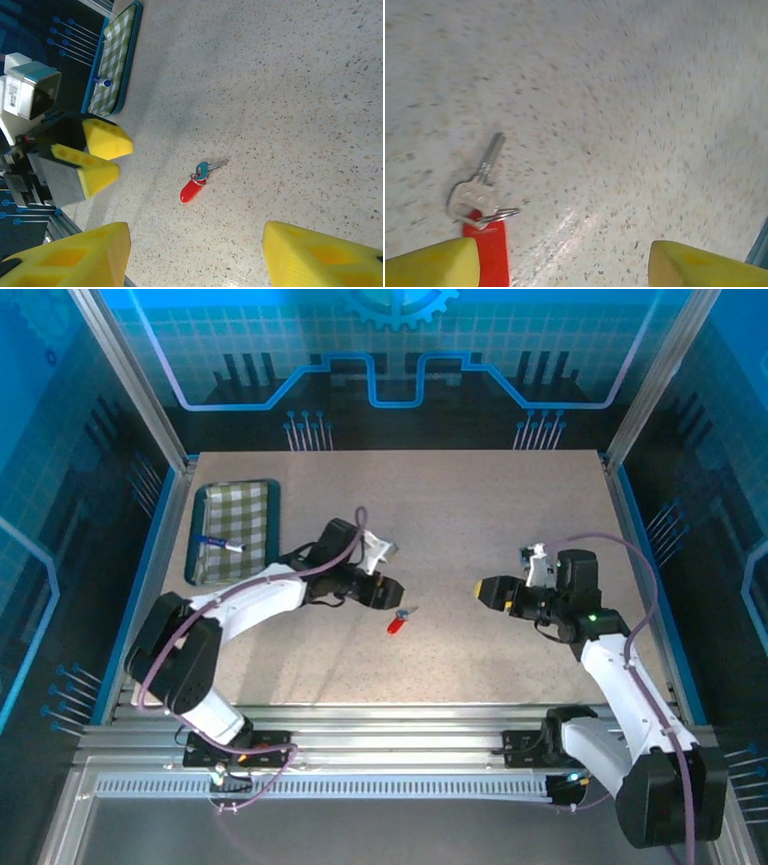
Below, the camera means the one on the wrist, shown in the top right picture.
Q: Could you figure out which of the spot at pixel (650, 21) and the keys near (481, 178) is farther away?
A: I think the spot at pixel (650, 21).
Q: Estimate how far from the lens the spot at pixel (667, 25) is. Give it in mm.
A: Maybe 294 mm.
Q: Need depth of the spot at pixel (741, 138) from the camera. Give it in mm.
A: The spot at pixel (741, 138) sits about 331 mm away.
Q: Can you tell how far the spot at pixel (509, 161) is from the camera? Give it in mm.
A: 203 mm from the camera.
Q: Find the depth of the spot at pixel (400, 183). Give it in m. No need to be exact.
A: 0.17 m.
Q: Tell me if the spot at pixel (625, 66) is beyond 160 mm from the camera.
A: yep
